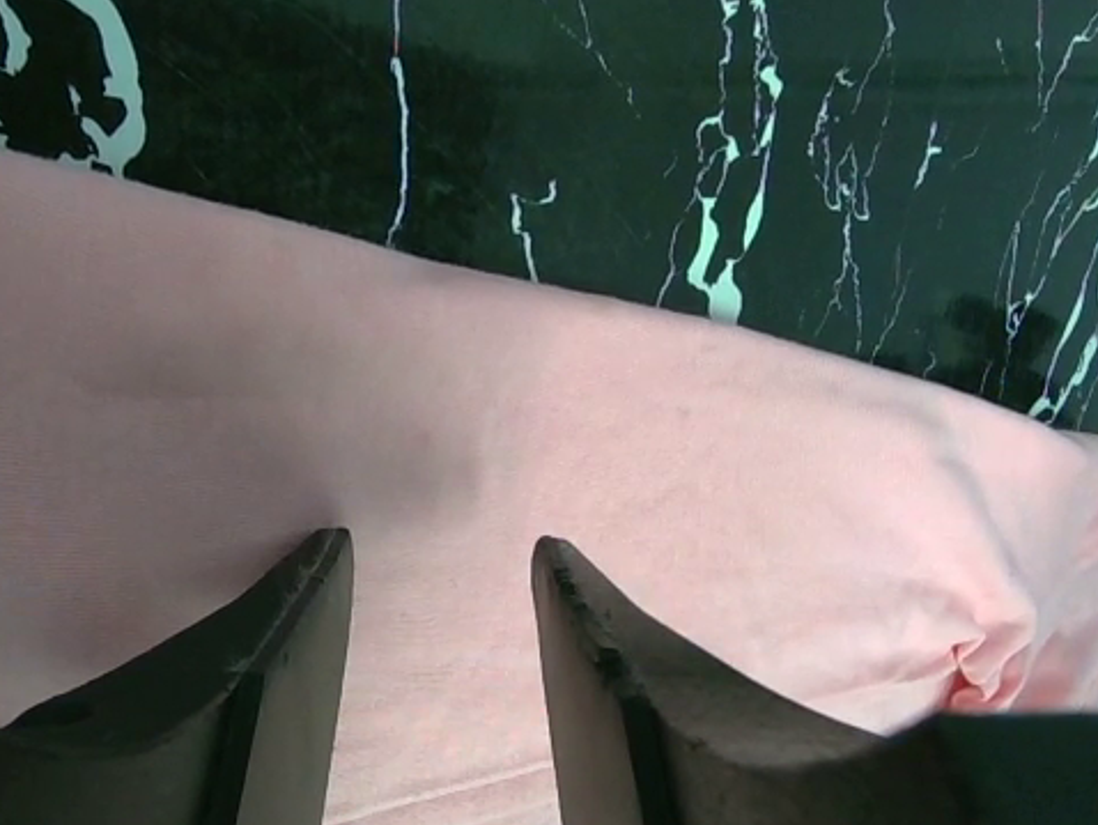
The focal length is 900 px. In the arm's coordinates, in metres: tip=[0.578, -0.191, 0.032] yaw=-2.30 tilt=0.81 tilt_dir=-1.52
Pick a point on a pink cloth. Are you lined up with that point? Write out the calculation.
Pink cloth: at (37, 403)
Spot straight below the gripper: (397, 530)
Error right in the picture: about -0.055 m
Error up in the picture: about 0.033 m
Picture right, in the arm's axes = (cos(yaw), sin(yaw)) = (cos(-2.30), sin(-2.30)) = (-0.666, -0.746)
Picture up, in the arm's axes = (-sin(yaw), cos(yaw)) = (0.746, -0.666)
Move = error right * picture right + error up * picture up = -0.055 * (-0.666, -0.746) + 0.033 * (0.746, -0.666) = (0.061, 0.019) m
Target = tip + move = (0.578, -0.191) + (0.061, 0.019) = (0.639, -0.172) m
Length of the move = sqrt(0.061^2 + 0.019^2) = 0.064 m
Lined up (within 0.02 m)? 0.064 >= 0.02, so no
